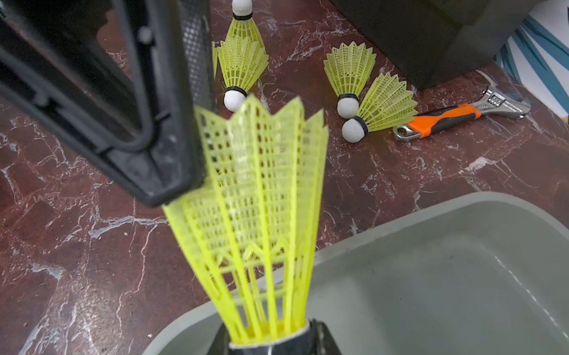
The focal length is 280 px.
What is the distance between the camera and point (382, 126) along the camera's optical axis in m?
0.34

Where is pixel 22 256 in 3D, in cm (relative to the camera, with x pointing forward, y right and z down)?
(24.9, -24.0, 6.8)

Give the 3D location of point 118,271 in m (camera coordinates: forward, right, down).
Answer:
(0.251, -0.150, 0.079)

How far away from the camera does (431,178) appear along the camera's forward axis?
1.081 feet

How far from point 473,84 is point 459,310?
0.31 metres

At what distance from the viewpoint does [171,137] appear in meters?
0.06

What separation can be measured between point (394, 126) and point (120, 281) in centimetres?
32.6

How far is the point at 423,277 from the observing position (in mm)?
268

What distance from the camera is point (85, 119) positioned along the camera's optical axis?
0.06 meters

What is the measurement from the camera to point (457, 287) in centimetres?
26.7

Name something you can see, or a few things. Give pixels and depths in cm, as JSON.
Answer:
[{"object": "shuttlecock", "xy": [258, 206], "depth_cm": 7.4}]

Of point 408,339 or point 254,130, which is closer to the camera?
point 254,130

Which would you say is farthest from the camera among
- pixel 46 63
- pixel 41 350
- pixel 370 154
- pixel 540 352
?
pixel 370 154

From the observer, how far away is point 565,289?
24.4 cm

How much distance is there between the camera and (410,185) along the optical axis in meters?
0.32

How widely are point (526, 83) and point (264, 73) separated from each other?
40.1cm

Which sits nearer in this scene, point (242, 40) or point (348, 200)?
point (348, 200)

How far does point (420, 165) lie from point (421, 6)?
17.6cm
